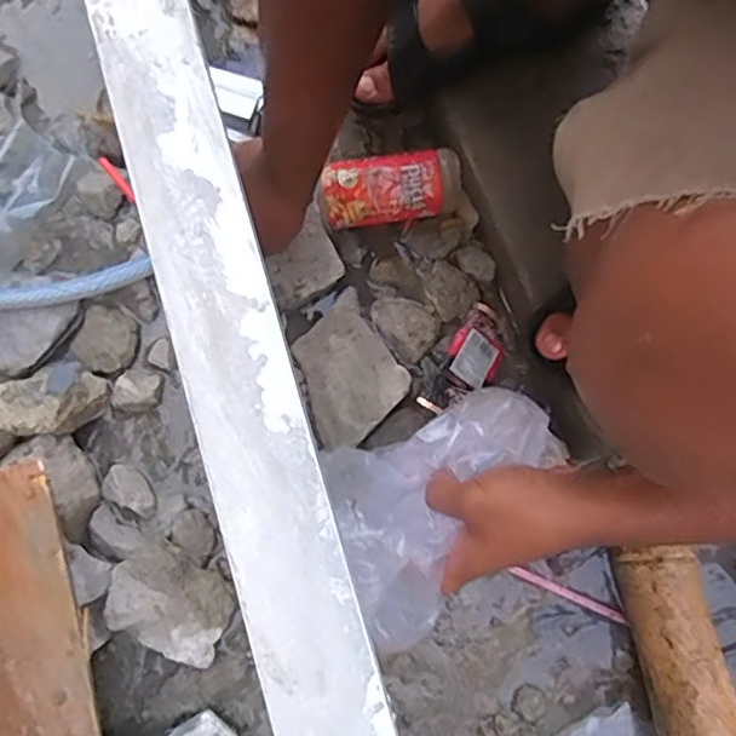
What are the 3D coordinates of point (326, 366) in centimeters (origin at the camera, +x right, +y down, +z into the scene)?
(-3.5, -0.2, 56.5)

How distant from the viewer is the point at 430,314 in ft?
1.984

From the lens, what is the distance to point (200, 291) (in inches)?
12.49

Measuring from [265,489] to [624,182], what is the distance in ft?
0.633

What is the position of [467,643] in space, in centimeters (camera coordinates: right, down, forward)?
(8.4, 23.1, 56.6)

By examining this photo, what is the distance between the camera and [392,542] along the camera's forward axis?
1.306 feet

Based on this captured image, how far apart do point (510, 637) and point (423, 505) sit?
0.690ft

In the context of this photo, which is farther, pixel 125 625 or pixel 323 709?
pixel 125 625

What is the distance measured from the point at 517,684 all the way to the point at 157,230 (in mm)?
474

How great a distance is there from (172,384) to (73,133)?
0.840ft

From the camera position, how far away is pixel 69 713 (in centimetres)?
44.7

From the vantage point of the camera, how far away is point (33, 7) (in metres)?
0.644

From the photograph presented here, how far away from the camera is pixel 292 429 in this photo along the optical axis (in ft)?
1.009

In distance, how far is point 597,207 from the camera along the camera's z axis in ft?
0.714

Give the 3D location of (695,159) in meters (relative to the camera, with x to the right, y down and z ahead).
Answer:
(0.089, -0.057, 0.183)

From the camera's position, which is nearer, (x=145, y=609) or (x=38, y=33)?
(x=145, y=609)

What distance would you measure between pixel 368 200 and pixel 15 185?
1.025 feet

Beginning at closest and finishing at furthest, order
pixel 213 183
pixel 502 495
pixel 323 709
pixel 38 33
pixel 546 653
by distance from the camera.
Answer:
pixel 323 709 < pixel 213 183 < pixel 502 495 < pixel 546 653 < pixel 38 33

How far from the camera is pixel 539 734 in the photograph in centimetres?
56.4

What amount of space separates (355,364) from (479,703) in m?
0.304

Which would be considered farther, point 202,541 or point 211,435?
point 202,541

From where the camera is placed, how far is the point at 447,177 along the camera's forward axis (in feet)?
1.894

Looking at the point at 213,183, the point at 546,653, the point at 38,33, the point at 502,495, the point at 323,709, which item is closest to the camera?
the point at 323,709
